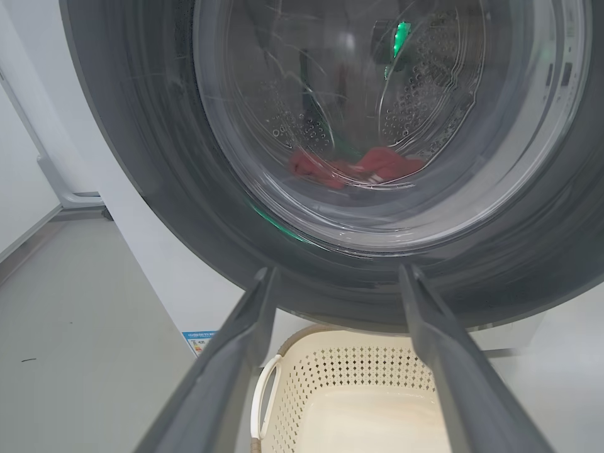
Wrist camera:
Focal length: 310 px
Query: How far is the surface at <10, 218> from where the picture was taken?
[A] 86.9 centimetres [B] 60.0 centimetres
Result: [A] 86.9 centimetres
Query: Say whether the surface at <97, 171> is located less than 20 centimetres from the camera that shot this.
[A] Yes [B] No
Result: [B] No
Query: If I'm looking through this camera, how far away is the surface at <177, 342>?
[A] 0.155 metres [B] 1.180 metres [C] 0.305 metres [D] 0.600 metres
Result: [D] 0.600 metres
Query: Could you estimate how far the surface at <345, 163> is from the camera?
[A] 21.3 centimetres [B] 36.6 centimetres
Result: [B] 36.6 centimetres
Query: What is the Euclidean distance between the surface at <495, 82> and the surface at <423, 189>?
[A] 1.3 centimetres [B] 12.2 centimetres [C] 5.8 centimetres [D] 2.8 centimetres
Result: [B] 12.2 centimetres
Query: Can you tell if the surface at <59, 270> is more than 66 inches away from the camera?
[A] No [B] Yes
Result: [A] No
